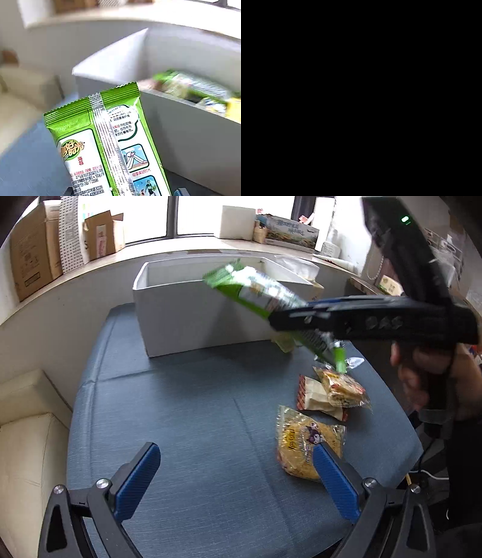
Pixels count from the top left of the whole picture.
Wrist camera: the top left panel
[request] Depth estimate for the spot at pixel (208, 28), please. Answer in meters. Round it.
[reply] Looks like 0.37 m.
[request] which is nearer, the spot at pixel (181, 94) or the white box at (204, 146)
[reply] Closer: the white box at (204, 146)
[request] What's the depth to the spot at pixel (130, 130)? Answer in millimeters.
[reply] It's roughly 127 mm from the lens.
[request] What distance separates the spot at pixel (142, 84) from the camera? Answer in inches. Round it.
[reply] 13 in from the camera.
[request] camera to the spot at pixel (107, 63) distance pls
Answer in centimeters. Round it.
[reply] Somewhere near 30 cm.
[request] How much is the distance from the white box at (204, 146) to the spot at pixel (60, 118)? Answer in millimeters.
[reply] Looks like 146 mm.
